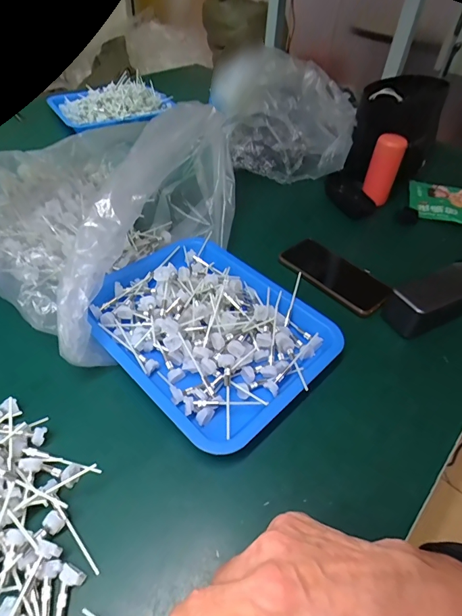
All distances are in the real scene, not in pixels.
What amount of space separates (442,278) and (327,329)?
0.208 metres

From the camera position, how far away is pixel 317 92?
2.545 ft

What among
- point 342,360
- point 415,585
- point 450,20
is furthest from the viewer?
point 450,20

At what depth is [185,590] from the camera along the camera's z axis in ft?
0.967

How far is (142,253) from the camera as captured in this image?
1.814 ft

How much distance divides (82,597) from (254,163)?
732mm

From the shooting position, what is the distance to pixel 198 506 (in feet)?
1.117

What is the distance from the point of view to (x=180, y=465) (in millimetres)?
366

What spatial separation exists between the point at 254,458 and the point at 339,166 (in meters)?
0.591

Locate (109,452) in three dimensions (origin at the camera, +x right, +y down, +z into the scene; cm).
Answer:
(-11.9, 14.1, 36.9)

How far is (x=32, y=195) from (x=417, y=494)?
0.616 m

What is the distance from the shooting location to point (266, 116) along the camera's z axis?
2.359ft

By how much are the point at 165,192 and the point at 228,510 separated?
0.455 m

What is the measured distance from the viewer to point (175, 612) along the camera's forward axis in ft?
0.694

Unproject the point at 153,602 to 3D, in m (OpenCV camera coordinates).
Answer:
(-0.059, 0.225, 0.289)

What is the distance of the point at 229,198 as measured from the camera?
2.005ft

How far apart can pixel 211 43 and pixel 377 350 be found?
8.089 ft

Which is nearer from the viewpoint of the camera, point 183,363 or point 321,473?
point 321,473

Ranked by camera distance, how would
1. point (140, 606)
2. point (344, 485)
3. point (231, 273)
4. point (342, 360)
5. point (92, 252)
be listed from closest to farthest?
point (140, 606), point (344, 485), point (92, 252), point (342, 360), point (231, 273)

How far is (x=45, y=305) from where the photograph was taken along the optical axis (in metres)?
0.414

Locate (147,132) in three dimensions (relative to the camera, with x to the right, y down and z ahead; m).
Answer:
(-0.106, -0.224, 0.483)

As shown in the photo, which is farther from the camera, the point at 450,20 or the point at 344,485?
the point at 450,20

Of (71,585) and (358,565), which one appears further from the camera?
(71,585)
